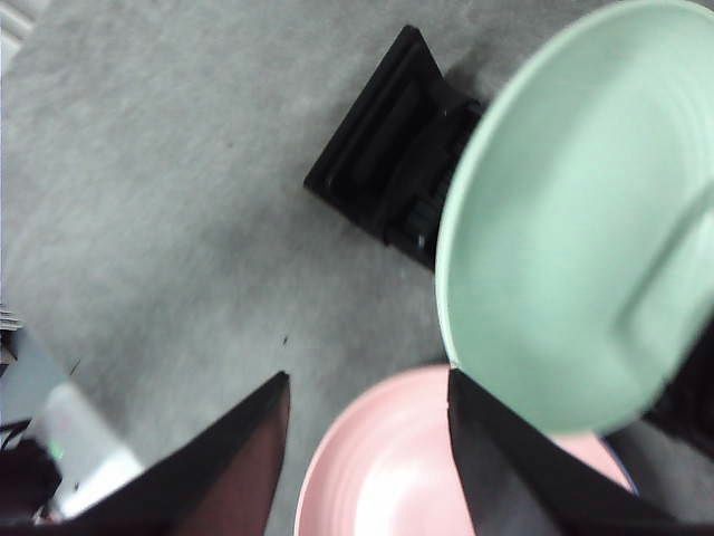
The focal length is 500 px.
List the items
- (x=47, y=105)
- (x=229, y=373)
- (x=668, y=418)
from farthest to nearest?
(x=47, y=105) → (x=229, y=373) → (x=668, y=418)

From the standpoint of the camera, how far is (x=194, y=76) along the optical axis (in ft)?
1.55

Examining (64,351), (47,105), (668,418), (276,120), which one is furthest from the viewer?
(47,105)

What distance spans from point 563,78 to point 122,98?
0.45 meters

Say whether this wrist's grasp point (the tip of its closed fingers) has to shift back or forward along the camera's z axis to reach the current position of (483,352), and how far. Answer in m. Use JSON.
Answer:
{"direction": "forward", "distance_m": 0.103}

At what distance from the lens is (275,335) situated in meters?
0.39

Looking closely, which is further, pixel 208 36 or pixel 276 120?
pixel 208 36

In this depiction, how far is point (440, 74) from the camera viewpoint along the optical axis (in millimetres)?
343

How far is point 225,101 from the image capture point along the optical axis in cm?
45.4

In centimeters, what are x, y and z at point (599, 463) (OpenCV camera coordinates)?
(12.6, 10.7, 27.3)

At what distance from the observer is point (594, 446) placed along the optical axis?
0.27 m

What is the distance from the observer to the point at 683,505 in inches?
10.92

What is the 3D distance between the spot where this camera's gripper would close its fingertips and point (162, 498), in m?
0.06

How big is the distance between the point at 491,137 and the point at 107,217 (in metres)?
0.41

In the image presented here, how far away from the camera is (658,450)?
287mm

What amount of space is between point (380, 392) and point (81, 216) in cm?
35.3

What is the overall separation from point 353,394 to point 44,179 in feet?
1.32

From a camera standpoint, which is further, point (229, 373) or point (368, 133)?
point (229, 373)

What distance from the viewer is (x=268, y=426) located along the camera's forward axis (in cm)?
10.1

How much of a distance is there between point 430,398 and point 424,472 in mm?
50

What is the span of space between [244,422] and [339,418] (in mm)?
241

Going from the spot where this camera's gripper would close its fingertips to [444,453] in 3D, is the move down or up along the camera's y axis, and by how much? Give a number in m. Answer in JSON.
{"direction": "down", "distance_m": 0.090}

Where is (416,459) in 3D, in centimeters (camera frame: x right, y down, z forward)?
(3.3, 12.5, 32.8)

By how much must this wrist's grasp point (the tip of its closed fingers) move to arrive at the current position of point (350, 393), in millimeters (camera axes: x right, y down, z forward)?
(-12, 61, 235)

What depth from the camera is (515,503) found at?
0.255 ft

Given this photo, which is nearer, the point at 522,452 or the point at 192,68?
the point at 522,452

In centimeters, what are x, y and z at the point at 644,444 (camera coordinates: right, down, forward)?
(16.0, 10.3, 29.0)
